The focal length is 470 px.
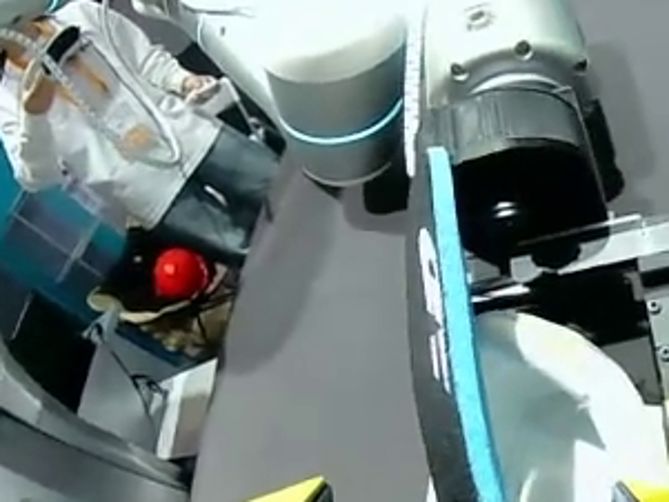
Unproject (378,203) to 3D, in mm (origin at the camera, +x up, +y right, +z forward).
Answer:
(45, 41, 442)

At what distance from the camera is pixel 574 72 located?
205 millimetres

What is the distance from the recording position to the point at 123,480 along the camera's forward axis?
64.3 centimetres

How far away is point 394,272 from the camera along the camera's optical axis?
368 mm

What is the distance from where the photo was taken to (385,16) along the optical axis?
269 mm

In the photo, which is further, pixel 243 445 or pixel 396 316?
pixel 243 445

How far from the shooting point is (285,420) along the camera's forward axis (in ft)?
1.18

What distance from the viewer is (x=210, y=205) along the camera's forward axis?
4.583 feet

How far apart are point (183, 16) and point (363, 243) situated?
0.33 metres

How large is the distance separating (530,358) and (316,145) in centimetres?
25.7

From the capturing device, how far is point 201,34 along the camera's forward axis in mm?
436

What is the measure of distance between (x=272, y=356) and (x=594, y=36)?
43.9 cm

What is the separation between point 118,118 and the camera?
3.938 ft

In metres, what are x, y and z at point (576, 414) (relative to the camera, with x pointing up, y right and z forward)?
(-0.048, 0.071, 0.120)

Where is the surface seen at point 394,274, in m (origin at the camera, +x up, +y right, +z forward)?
(-0.018, 0.047, 0.366)

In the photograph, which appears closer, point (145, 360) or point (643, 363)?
point (643, 363)

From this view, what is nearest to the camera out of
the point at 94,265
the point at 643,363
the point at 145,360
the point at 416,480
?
the point at 643,363

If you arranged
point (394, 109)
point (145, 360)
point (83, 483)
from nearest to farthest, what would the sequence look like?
1. point (394, 109)
2. point (83, 483)
3. point (145, 360)

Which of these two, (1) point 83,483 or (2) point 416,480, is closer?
(2) point 416,480

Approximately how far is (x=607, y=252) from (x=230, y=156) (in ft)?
4.20

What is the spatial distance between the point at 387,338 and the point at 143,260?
1885 millimetres

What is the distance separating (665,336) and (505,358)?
0.08 meters

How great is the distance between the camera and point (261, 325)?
467 mm
